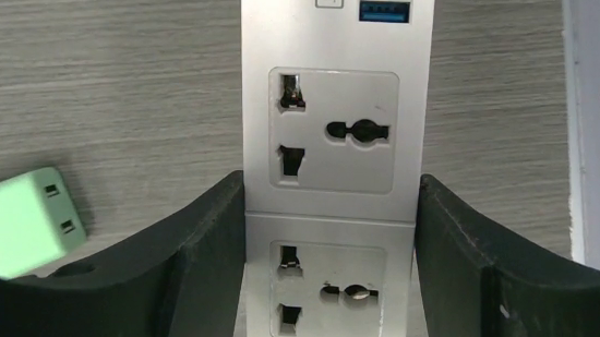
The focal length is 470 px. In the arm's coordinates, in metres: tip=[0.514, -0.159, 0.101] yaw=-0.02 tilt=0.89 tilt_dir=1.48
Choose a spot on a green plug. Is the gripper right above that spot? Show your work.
Green plug: at (9, 228)
Where the gripper would land: (329, 182)
Error right in the image ≈ -0.133 m
Error up in the image ≈ -0.025 m
Image right, in the arm's axes = (cos(yaw), sin(yaw)) = (cos(-0.02), sin(-0.02)) = (1.000, -0.020)
Image up, in the arm's axes = (-sin(yaw), cos(yaw)) = (0.020, 1.000)
Move = error right × image right + error up × image up = -0.133 × (1.000, -0.020) + (-0.025) × (0.020, 1.000) = (-0.134, -0.022) m
Goal = tip + move = (0.514, -0.159) + (-0.134, -0.022) = (0.380, -0.181) m
Distance to move = √((-0.134)² + (-0.022)²) = 0.136 m
Lined up (within 0.02 m)? 0.136 ≥ 0.02, so no
